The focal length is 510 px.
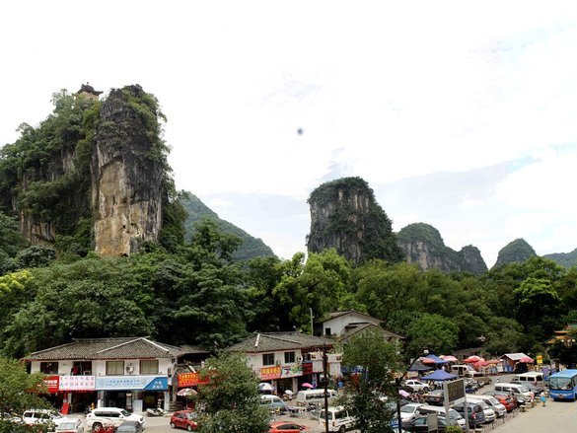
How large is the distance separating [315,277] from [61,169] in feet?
118

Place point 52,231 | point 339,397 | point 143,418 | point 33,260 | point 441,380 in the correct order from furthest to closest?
point 52,231, point 33,260, point 441,380, point 143,418, point 339,397

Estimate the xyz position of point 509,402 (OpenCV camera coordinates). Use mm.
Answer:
(12060, 10192, 28102)

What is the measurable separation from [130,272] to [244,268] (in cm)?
2188

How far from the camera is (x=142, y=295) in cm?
3914

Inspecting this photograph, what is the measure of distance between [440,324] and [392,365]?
1203 inches

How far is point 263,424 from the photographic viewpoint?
58.1ft

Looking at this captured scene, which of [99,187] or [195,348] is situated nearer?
[195,348]

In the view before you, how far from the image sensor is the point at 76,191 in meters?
60.4

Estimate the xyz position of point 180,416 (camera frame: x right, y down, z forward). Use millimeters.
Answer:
(-5497, 10221, 25824)

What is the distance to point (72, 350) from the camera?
3316 centimetres

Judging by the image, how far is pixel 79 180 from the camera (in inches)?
2352

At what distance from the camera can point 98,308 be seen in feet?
116

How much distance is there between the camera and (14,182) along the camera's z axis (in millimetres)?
64586

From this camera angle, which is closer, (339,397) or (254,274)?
(339,397)

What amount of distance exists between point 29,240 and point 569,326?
2360 inches

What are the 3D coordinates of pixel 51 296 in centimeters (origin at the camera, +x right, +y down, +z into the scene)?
(-1689, 570, 3584)

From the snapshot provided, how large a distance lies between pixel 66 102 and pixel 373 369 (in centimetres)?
6383

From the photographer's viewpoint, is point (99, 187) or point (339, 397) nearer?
point (339, 397)

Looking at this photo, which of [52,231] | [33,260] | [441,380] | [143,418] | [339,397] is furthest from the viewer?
[52,231]

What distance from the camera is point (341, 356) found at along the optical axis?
73.0ft

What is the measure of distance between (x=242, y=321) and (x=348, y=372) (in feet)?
74.7

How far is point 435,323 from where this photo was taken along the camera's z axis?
47947mm
